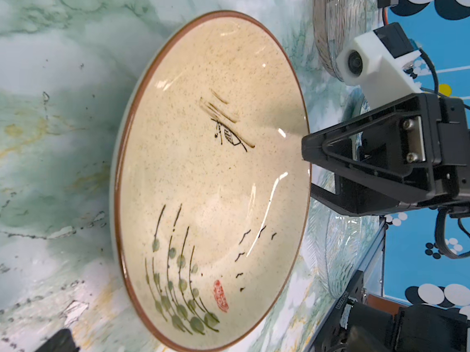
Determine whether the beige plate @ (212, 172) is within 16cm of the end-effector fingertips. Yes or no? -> Yes.
